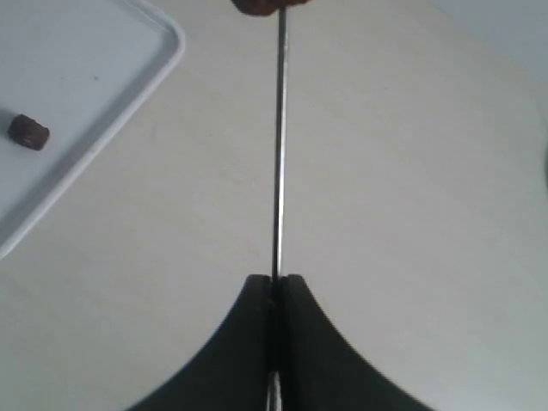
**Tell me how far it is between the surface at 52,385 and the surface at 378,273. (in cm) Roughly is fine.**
That's roughly 26 centimetres.

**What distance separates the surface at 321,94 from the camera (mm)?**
I'd estimate 425 millimetres.

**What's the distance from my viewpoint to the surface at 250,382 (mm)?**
Maybe 69 millimetres.

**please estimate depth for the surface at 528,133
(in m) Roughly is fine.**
Estimated at 0.52 metres.

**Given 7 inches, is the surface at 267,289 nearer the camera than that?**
Yes.

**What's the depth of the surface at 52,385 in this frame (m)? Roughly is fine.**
0.27 metres from the camera.

